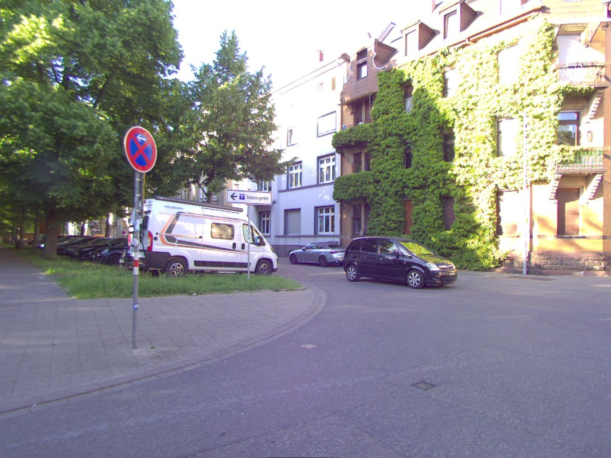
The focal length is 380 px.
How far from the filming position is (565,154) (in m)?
16.2

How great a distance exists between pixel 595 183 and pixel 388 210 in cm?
978

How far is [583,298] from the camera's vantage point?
9.40 meters

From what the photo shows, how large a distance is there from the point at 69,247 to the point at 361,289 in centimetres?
2047

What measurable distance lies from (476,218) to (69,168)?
720 inches

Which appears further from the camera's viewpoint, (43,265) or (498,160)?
(498,160)

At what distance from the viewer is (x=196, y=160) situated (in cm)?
1696

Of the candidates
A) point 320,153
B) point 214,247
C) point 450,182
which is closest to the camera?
point 214,247

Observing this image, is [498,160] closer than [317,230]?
Yes

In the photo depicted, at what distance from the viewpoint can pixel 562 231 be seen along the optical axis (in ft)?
56.4

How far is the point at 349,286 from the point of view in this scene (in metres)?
11.7

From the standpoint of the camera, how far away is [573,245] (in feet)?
55.5

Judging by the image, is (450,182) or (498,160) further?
(450,182)

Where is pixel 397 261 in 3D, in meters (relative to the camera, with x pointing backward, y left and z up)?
(-12.29, -3.00, -1.00)

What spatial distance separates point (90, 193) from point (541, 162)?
792 inches

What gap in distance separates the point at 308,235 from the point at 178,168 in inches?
536

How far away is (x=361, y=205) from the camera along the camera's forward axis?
25.0m

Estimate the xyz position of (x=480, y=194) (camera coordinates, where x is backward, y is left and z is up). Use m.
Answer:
(-18.68, -8.61, 1.66)

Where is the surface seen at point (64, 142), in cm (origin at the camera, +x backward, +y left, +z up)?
(-1489, 965, 331)

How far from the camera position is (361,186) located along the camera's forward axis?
77.0ft

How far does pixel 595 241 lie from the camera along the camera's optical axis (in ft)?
55.0

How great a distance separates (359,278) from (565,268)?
9.95 m

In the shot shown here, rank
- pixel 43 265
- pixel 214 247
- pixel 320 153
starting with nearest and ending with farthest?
pixel 214 247
pixel 43 265
pixel 320 153
